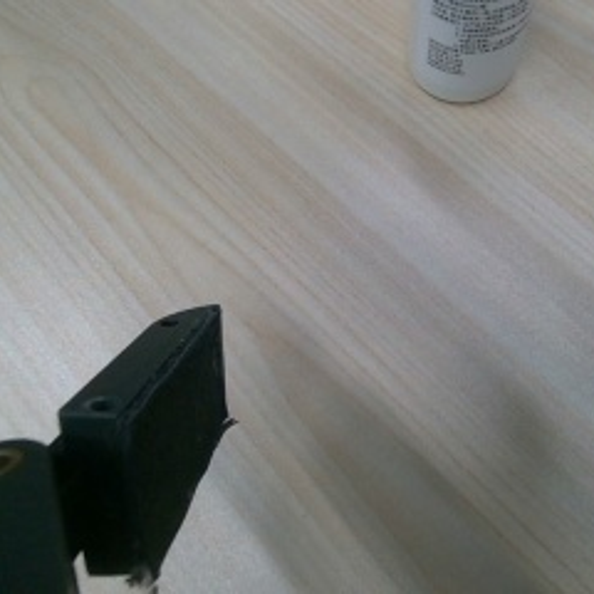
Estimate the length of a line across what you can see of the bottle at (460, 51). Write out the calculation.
True span ≈ 2.9 cm
Opposite edges: (412, 51), (523, 51)
Apparent span = 523 − 412 = 111 px
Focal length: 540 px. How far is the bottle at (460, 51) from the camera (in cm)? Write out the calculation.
Distance = focal length × true span ÷ apparent span = 540 × 2.9 ÷ 111 = 14.1 cm
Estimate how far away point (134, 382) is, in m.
0.069
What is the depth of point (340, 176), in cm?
14.5
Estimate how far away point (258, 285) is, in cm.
13.6
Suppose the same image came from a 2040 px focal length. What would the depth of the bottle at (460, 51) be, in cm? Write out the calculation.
Distance = focal length × true span ÷ apparent span = 2040 × 2.9 ÷ 111 = 53.3 cm
